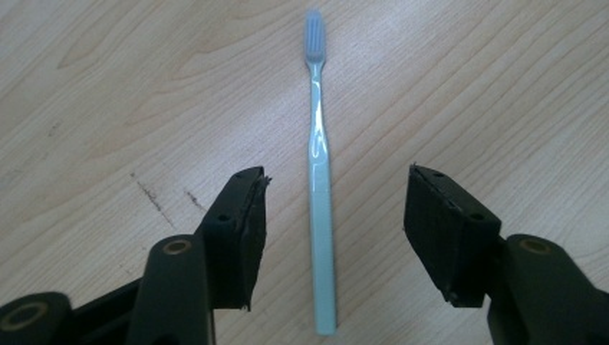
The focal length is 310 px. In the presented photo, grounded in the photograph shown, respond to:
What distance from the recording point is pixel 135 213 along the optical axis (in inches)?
7.63

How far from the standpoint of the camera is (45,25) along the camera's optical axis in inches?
7.64

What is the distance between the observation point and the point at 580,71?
0.18 m

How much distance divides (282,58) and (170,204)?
11.3 cm

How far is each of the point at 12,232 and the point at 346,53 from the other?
239mm

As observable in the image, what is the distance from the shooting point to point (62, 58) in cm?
19.4

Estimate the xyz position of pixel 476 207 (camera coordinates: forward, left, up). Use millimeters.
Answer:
(75, -41, -8)

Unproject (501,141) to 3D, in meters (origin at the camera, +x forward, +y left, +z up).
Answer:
(0.180, -0.115, 0.018)

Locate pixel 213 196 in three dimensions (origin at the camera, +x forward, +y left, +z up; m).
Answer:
(0.191, 0.056, -0.014)

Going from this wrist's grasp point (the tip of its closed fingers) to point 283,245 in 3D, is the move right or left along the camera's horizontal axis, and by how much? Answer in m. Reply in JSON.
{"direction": "left", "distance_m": 0.022}

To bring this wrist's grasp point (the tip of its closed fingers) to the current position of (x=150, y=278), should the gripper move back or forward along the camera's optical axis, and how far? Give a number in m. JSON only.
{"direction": "back", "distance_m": 0.054}

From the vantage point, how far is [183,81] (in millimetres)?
190

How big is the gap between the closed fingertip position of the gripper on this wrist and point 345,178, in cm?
7.4

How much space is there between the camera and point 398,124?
7.22 inches

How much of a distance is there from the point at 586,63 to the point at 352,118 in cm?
13.6

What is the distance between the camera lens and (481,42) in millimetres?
179

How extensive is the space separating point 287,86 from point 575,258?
0.640 feet

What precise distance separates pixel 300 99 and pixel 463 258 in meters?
0.14

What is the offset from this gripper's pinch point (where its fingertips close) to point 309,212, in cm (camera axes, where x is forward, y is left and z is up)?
(7.3, 0.7, -1.6)

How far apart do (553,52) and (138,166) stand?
25.5cm

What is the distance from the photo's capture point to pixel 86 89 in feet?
0.64

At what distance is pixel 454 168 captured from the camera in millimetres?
182
